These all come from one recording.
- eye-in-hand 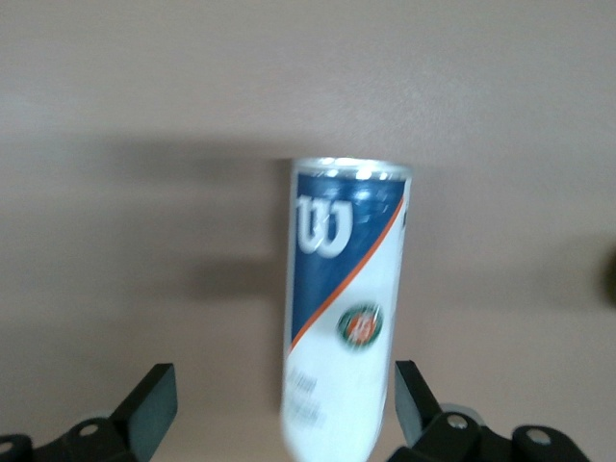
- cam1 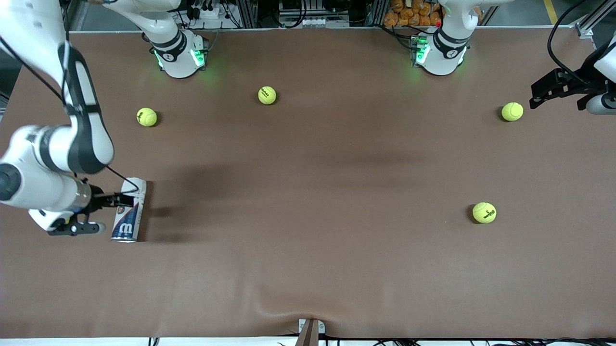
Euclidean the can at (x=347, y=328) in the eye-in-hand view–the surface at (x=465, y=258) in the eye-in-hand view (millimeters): 122
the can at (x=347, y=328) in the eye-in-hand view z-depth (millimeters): 210
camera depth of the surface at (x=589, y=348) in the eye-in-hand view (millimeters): 299
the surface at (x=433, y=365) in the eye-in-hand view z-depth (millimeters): 300
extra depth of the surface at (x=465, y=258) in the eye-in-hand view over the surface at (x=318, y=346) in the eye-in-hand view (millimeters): 63
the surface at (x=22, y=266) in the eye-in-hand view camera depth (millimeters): 272
